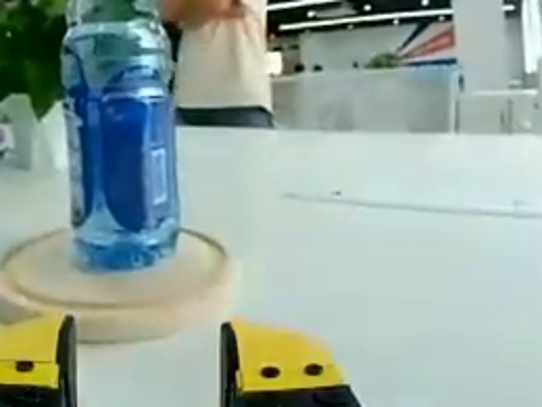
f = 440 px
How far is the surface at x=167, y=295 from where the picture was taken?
23.0 cm
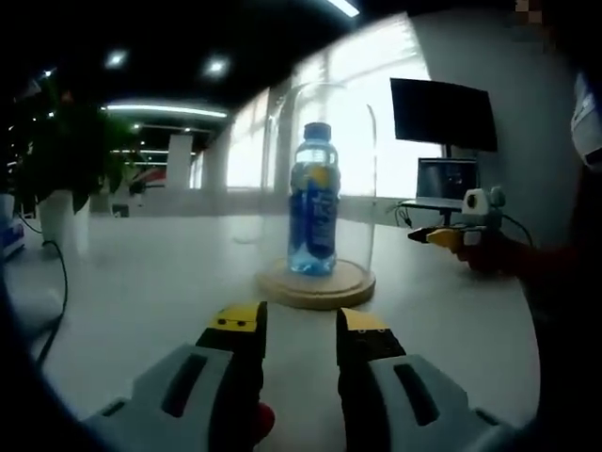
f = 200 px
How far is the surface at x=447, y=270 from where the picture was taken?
31.1 cm
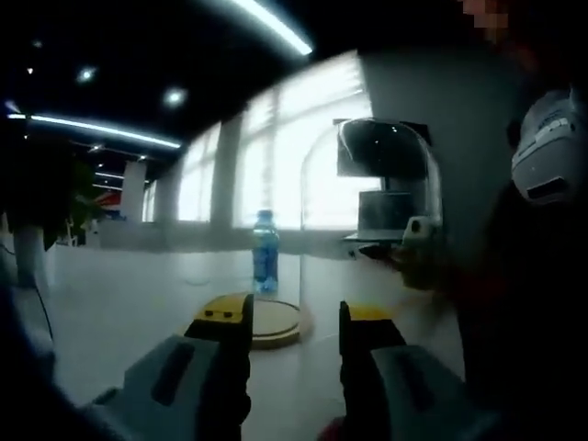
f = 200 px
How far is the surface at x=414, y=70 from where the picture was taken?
110.1 cm
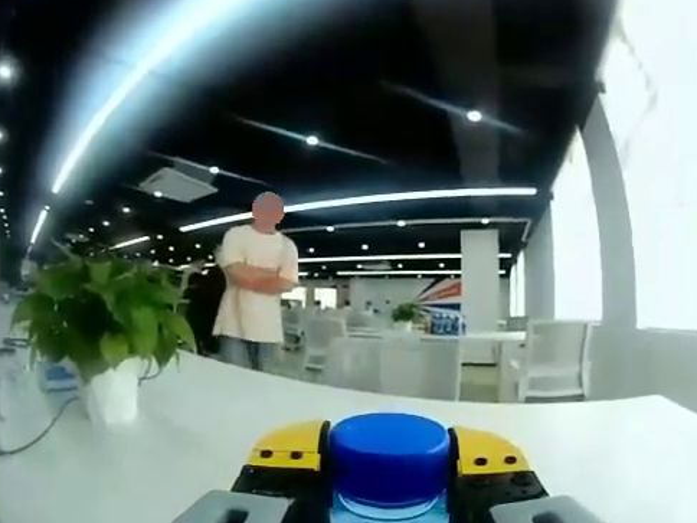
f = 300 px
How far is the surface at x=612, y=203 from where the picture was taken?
157.2 cm
